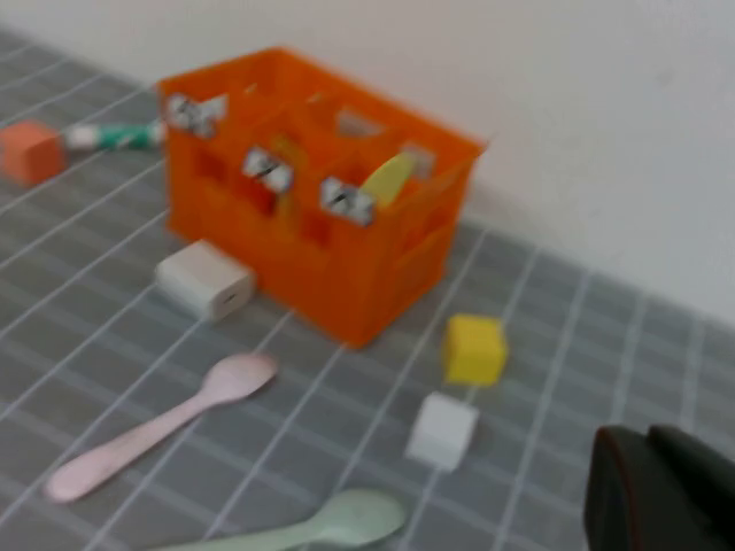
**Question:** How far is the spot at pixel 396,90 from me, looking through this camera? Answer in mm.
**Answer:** 640 mm.

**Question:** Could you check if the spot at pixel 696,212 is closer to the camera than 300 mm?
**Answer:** No.

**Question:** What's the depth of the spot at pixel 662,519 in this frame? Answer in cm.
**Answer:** 8.7 cm.

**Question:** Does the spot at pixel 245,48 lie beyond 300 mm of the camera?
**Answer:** Yes.

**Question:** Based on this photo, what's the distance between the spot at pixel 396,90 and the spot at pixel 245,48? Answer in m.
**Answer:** 0.162 m.

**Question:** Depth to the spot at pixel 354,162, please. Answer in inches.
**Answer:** 20.1 in.

